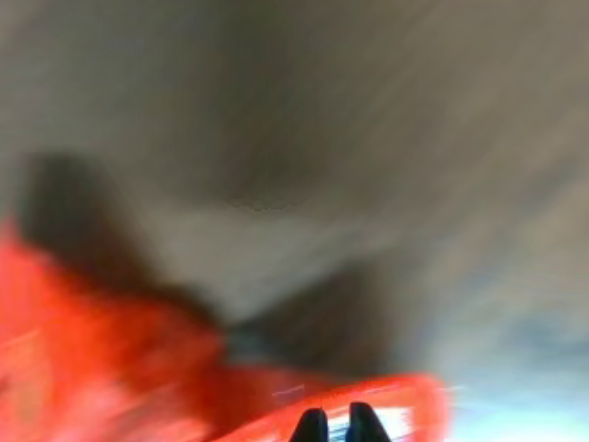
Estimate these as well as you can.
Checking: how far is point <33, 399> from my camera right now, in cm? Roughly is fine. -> 18 centimeters
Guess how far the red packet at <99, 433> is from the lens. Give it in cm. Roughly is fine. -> 18 centimeters
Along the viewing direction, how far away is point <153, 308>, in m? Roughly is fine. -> 0.19 meters
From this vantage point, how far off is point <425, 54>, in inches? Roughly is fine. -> 7 inches
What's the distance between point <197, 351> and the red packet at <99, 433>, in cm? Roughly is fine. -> 4 centimeters
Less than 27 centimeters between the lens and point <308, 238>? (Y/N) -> Y
